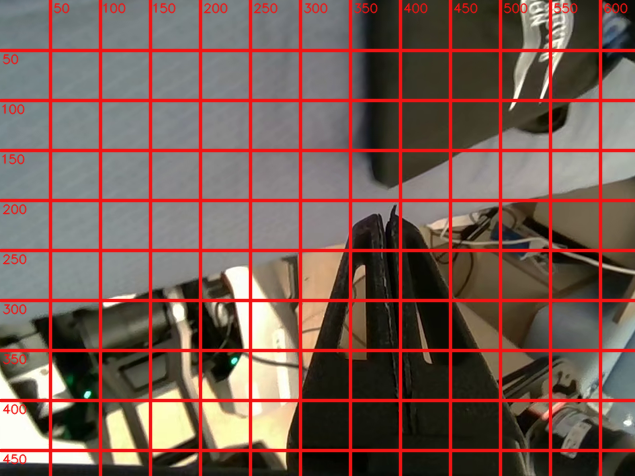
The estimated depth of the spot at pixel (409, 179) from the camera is 34.5 cm.
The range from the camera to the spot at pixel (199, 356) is 81.4 cm.
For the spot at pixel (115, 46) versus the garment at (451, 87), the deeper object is the garment at (451, 87).
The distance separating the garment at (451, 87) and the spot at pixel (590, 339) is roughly 115.7 cm.
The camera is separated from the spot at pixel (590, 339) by 113.1 cm.
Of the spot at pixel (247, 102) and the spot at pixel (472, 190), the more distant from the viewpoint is the spot at pixel (472, 190).
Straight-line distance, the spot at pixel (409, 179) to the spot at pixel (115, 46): 22.4 cm.
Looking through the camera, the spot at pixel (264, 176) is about 27.2 cm away.
